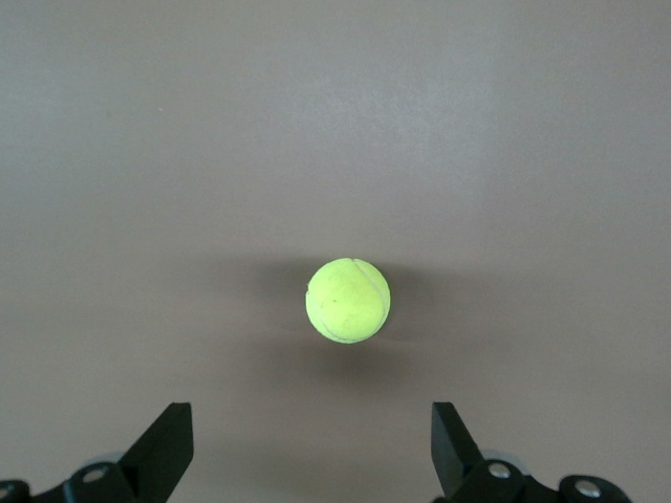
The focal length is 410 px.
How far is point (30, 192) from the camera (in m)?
0.360
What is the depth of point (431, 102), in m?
0.320
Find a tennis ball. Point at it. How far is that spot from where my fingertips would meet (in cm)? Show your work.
Where the fingertips would meet: at (313, 409), depth ~ 16.4 cm
Tennis ball: at (348, 299), depth ~ 29.7 cm
Ahead = object depth - fingertip depth = 29.7 - 16.4 = 13.3 cm
Right of the fingertips ~ 1.8 cm
Down from the fingertips ~ -3.1 cm
Distance = sqrt(ahead**2 + right**2 + down**2) = sqrt(13.3**2 + 1.8**2 + (-3.1)**2) = 13.8 cm
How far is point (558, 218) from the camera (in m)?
0.327
